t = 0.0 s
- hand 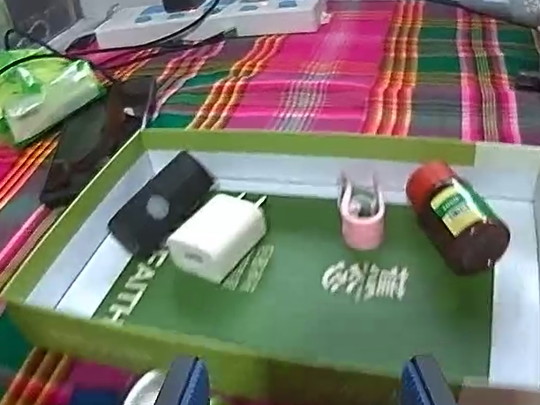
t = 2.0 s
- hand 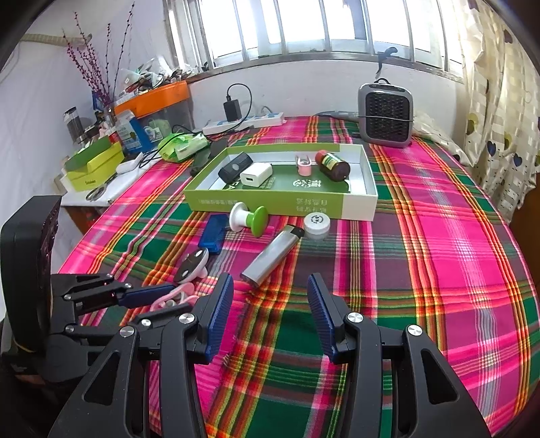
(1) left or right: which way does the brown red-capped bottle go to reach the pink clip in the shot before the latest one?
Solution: Left
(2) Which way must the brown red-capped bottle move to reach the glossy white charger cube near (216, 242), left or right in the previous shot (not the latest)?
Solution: Left
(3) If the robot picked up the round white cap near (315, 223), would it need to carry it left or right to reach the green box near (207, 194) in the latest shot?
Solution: Left
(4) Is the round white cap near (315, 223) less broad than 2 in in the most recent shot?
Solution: Yes
